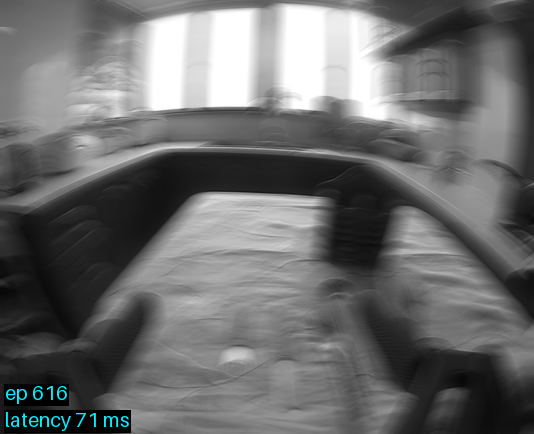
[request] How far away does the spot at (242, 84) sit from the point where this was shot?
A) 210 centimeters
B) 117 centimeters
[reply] A
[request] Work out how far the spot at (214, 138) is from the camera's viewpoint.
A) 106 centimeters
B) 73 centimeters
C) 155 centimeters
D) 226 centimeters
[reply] D
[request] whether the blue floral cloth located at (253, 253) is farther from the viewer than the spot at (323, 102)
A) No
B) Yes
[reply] A
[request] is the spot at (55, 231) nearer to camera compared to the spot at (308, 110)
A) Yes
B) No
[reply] A
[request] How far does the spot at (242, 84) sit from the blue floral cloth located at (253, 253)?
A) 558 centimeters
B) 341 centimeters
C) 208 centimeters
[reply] C
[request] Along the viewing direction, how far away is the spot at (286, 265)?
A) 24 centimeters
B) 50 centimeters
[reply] B
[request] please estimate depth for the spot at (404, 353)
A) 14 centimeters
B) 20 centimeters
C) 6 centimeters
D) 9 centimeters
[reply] C
